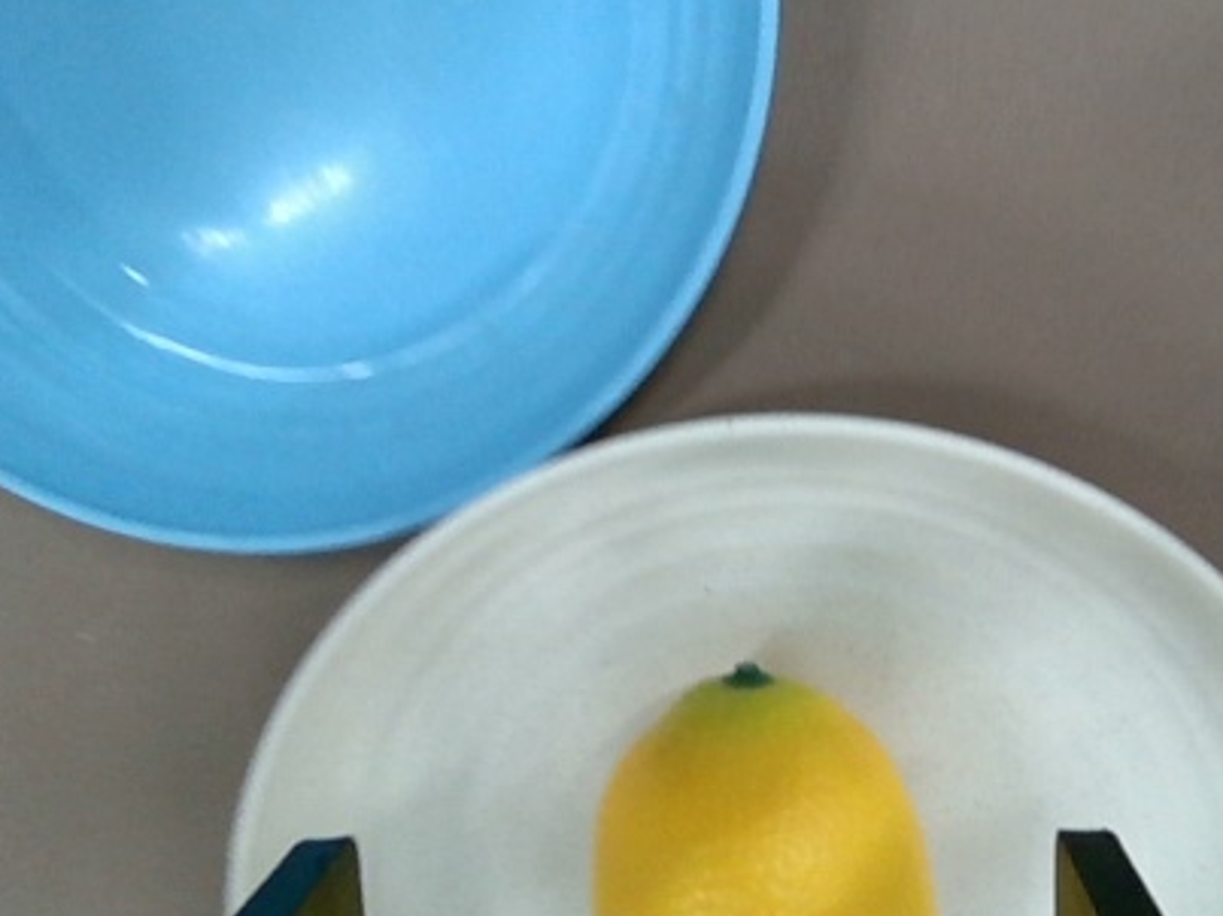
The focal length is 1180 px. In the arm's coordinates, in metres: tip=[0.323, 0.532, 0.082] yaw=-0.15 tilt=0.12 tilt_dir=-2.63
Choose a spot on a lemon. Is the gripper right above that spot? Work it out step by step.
Lemon: pixel (763, 890)
Going straight down, the gripper lands at: (748, 710)
Gap right in the image ≈ 0.004 m
Gap up in the image ≈ -0.022 m
Image right, in the arm's axes = (cos(yaw), sin(yaw)) = (cos(-0.15), sin(-0.15)) = (0.989, -0.149)
Image up, in the arm's axes = (-sin(yaw), cos(yaw)) = (0.149, 0.989)
Move = gap right * image right + gap up * image up = 0.004 * (0.989, -0.149) + (-0.022) * (0.149, 0.989) = (0.001, -0.022) m
New position = tip + move = (0.323, 0.532) + (0.001, -0.022) = (0.324, 0.510) m
Distance to move = sqrt(0.001^2 + (-0.022)^2) = 0.022 m
Lined up (within 0.02 m)? 0.022 >= 0.02, so no
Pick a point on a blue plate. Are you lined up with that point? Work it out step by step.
Blue plate: pixel (289, 59)
Going straight down, the gripper lands at: (748, 710)
Gap right in the image ≈ -0.092 m
Gap up in the image ≈ 0.119 m
Image right, in the arm's axes = (cos(yaw), sin(yaw)) = (cos(-0.15), sin(-0.15)) = (0.989, -0.149)
Image up, in the arm's axes = (-sin(yaw), cos(yaw)) = (0.149, 0.989)
Move = gap right * image right + gap up * image up = -0.092 * (0.989, -0.149) + 0.119 * (0.149, 0.989) = (-0.073, 0.131) m
New position = tip + move = (0.323, 0.532) + (-0.073, 0.131) = (0.250, 0.663) m
Distance to move = sqrt((-0.073)^2 + 0.131^2) = 0.150 m
Lined up (within 0.02 m)? 0.150 >= 0.02, so no
